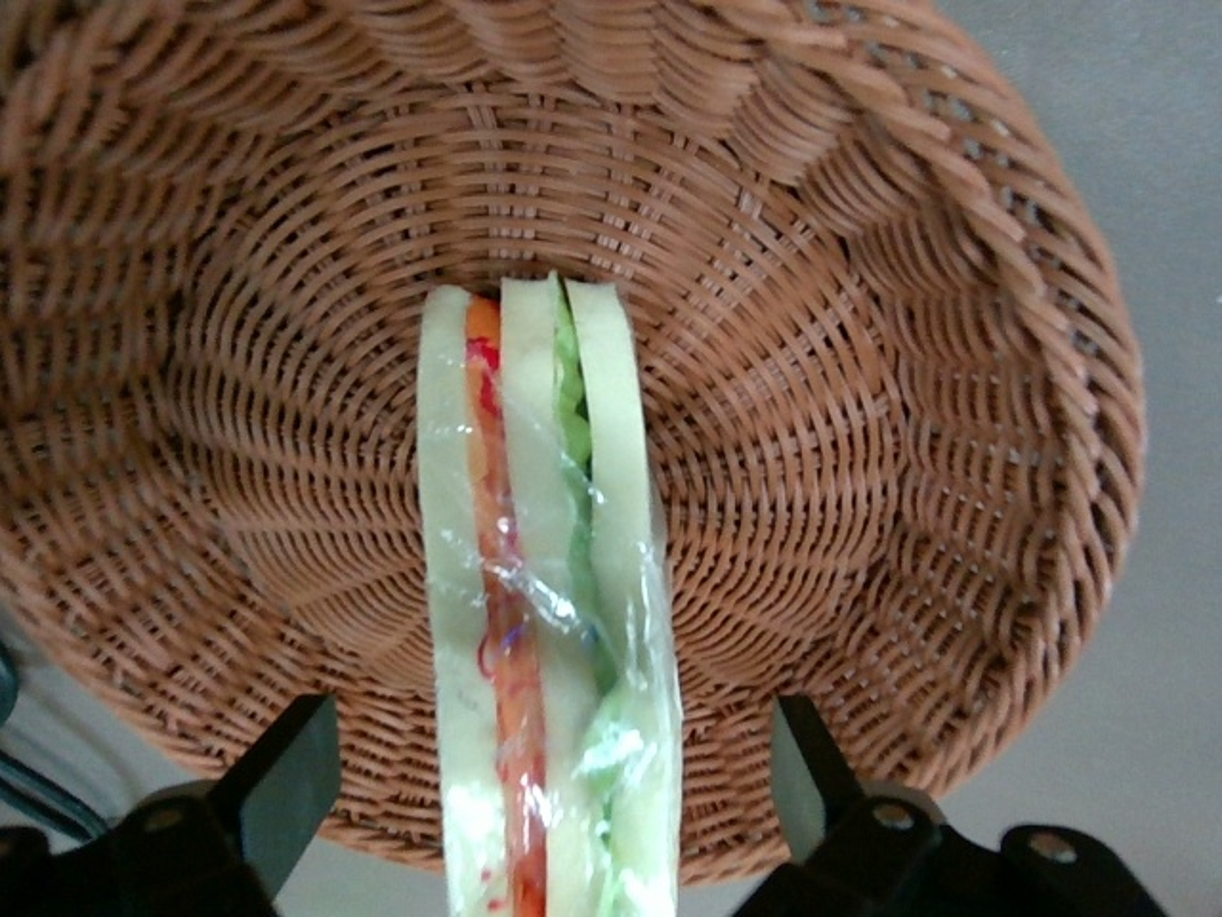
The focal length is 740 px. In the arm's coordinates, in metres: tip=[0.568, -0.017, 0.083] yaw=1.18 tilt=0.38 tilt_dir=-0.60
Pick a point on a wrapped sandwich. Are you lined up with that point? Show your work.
Wrapped sandwich: at (550, 633)
Where the gripper would land: (561, 705)
Gap right in the image ≈ -0.001 m
Gap up in the image ≈ 0.021 m
Image right, in the arm's axes = (cos(yaw), sin(yaw)) = (cos(1.18), sin(1.18)) = (0.381, 0.925)
Image up, in the arm's axes = (-sin(yaw), cos(yaw)) = (-0.925, 0.381)
Move = gap right × image right + gap up × image up = -0.001 × (0.381, 0.925) + 0.021 × (-0.925, 0.381) = (-0.020, 0.007) m
Target = tip + move = (0.568, -0.017) + (-0.020, 0.007) = (0.548, -0.010) m
Distance to move = √((-0.020)² + 0.007²) = 0.021 m
Lined up (within 0.02 m)? 0.021 ≥ 0.02, so no
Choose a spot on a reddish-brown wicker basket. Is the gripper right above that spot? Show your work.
Reddish-brown wicker basket: at (860, 383)
Where the gripper would land: (561, 705)
Gap right in the image ≈ 0.072 m
Gap up in the image ≈ 0.047 m
Image right, in the arm's axes = (cos(yaw), sin(yaw)) = (cos(1.18), sin(1.18)) = (0.381, 0.925)
Image up, in the arm's axes = (-sin(yaw), cos(yaw)) = (-0.925, 0.381)
Move = gap right × image right + gap up × image up = 0.072 × (0.381, 0.925) + 0.047 × (-0.925, 0.381) = (-0.016, 0.085) m
Target = tip + move = (0.568, -0.017) + (-0.016, 0.085) = (0.552, 0.068) m
Distance to move = √((-0.016)² + 0.085²) = 0.086 m
Lined up (within 0.02 m)? 0.086 ≥ 0.02, so no
